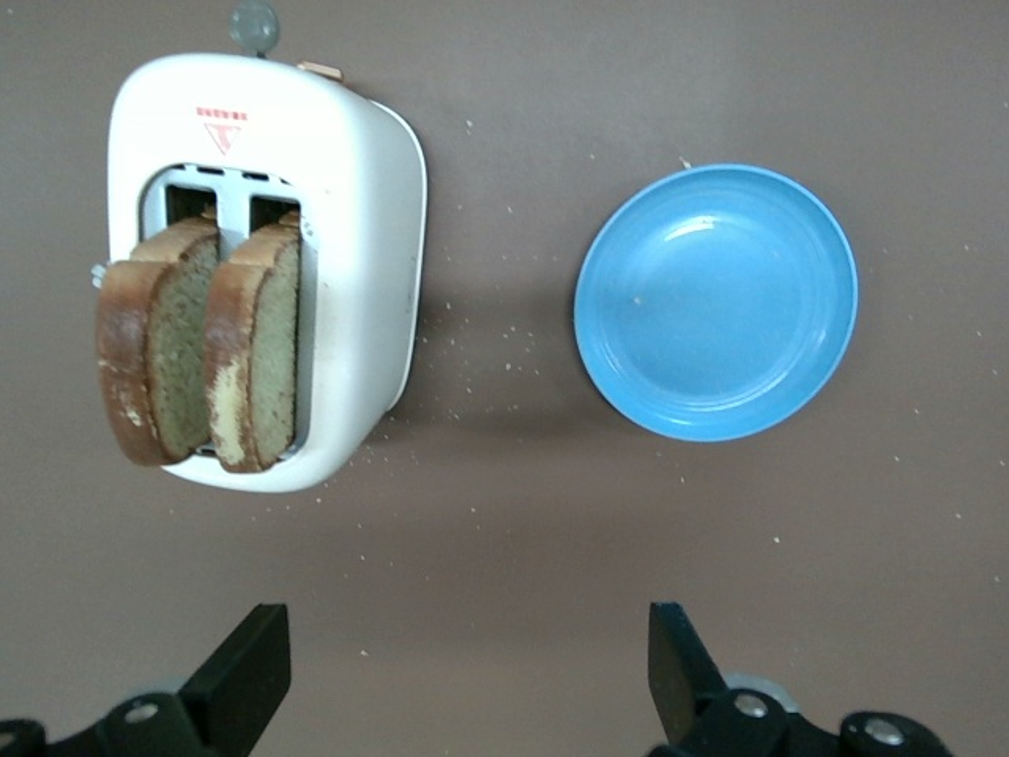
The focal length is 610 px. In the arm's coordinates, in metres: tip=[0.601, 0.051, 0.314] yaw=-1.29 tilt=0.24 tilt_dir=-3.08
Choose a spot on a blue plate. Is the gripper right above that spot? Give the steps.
Blue plate: pixel (716, 298)
Where the gripper would land: (517, 334)
Offset right in the image ≈ 0.147 m
Offset up in the image ≈ 0.027 m
Image right, in the arm's axes = (cos(yaw), sin(yaw)) = (cos(-1.29), sin(-1.29)) = (0.277, -0.961)
Image up, in the arm's axes = (-sin(yaw), cos(yaw)) = (0.961, 0.277)
Move = offset right × image right + offset up × image up = 0.147 × (0.277, -0.961) + 0.027 × (0.961, 0.277) = (0.067, -0.134) m
New position = tip + move = (0.601, 0.051) + (0.067, -0.134) = (0.668, -0.083) m
Distance to move = √(0.067² + (-0.134)²) = 0.150 m
Lined up (within 0.02 m)? 0.150 ≥ 0.02, so no
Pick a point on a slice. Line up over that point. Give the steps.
Slice: pixel (152, 298)
Where the gripper would land: (517, 334)
Offset right in the image ≈ -0.139 m
Offset up in the image ≈ 0.069 m
Image right, in the arm's axes = (cos(yaw), sin(yaw)) = (cos(-1.29), sin(-1.29)) = (0.277, -0.961)
Image up, in the arm's axes = (-sin(yaw), cos(yaw)) = (0.961, 0.277)
Move = offset right × image right + offset up × image up = -0.139 × (0.277, -0.961) + 0.069 × (0.961, 0.277) = (0.028, 0.153) m
New position = tip + move = (0.601, 0.051) + (0.028, 0.153) = (0.629, 0.204) m
Distance to move = √(0.028² + 0.153²) = 0.156 m
Already lined up (within 0.02 m)? 0.156 ≥ 0.02, so no
